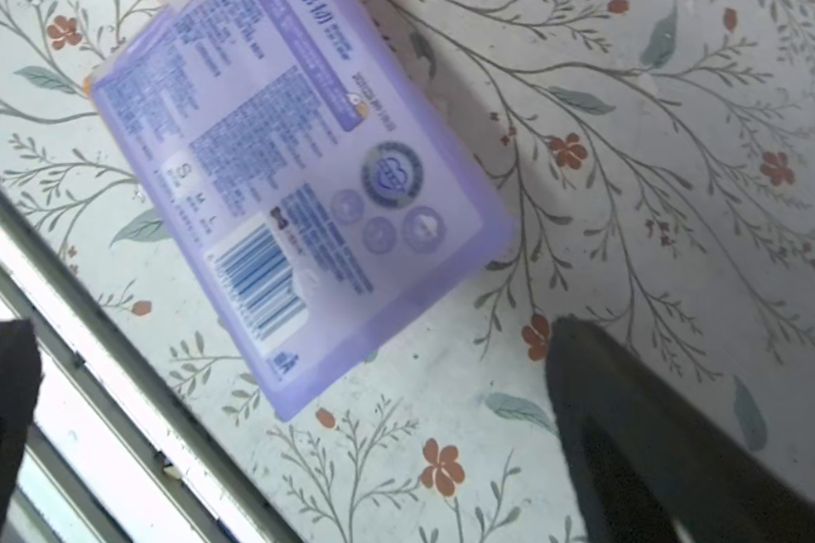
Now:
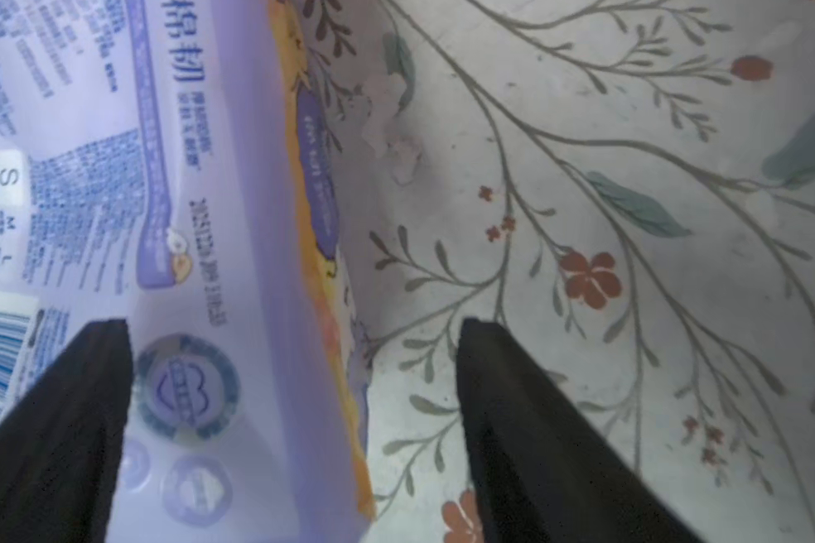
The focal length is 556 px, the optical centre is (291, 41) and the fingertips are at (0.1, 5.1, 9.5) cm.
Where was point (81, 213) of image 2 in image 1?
[255, 148]
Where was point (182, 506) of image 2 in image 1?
[420, 243]
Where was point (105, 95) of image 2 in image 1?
[255, 63]
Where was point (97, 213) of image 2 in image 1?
[273, 135]
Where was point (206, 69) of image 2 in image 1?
[333, 12]
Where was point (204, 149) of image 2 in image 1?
[348, 49]
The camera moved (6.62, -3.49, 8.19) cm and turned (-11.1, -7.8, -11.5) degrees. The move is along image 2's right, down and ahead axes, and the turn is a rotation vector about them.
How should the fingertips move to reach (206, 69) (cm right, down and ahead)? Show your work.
In image 1: (333, 12)
Lens distortion: small
Corrected for the turn = (333, 12) rotated by (11.1, 7.8, 11.5) degrees = (429, -82)
Shift in x = 429 - 206 = 223 px
Pixels from centre = 429 - 291 = 138 px
Depth = (focal length * move right - pixels from centre * move ahead) / shift = (556 * 6.62 - 138 * 8.19) / 223 = (3680.72 - 1130.22) / 223 = 2550.5 / 223 = 11.4 cm
Right of the camera = (x - centre x) * depth / focal length = (206 - 291) * 11.4 / 556 = -1.7 cm
Down from the camera = (y - centre y) * depth / focal length = (69 - 41) * 11.4 / 556 = 0.6 cm
From the fingertips = (right, down, depth) - fingertips = (-1.7, 0.6, 11.4) - (0.1, 5.1, 9.5) = (-1.8, -4.5, 1.9) cm
Would closing now pinch that exact spot? no
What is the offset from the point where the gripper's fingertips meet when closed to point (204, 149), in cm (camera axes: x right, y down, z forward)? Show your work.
In image 1: (348, 49)
Lens distortion: small
Corrected for the turn = (348, 49) rotated by (11.1, 7.8, 11.5) degrees = (435, -41)
Shift in x = 435 - 204 = 231 px
Pixels from centre = 435 - 291 = 144 px
Depth = (focal length * move right - pixels from centre * move ahead) / shift = (556 * 6.62 - 144 * 8.19) / 231 = (3680.72 - 1179.36) / 231 = 2501.36 / 231 = 10.8 cm
Right of the camera = (x - centre x) * depth / focal length = (204 - 291) * 10.8 / 556 = -1.7 cm
Down from the camera = (y - centre y) * depth / focal length = (149 - 41) * 10.8 / 556 = 2.1 cm
From the fingertips = (right, down, depth) - fingertips = (-1.7, 2.1, 10.8) - (0.1, 5.1, 9.5) = (-1.8, -3.0, 1.3) cm
Would closing now pinch that exact spot? no
